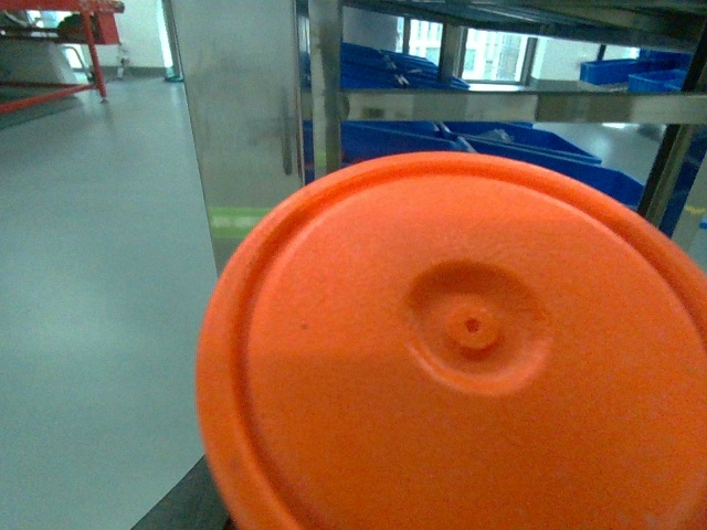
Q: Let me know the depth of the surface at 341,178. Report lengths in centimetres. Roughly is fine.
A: Approximately 8 centimetres
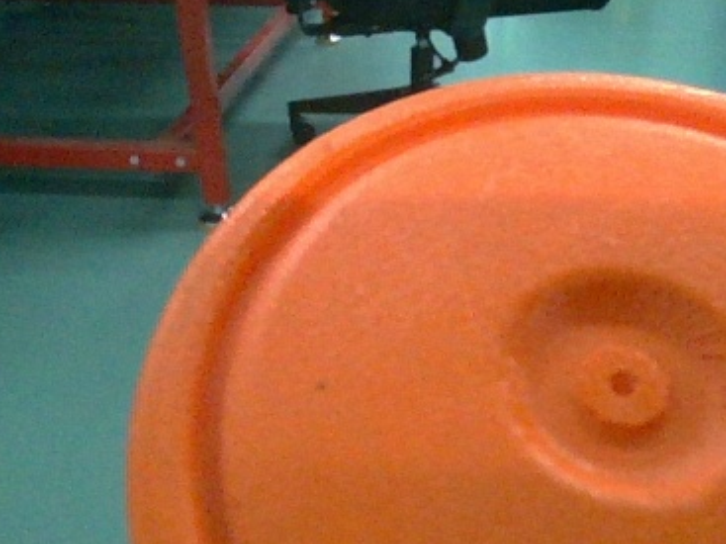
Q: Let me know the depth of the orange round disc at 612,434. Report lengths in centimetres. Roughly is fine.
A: Approximately 7 centimetres
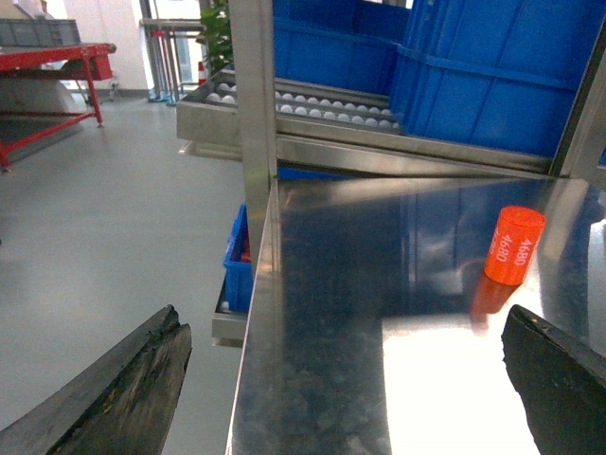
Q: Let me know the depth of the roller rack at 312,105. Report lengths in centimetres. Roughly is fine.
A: Approximately 104 centimetres
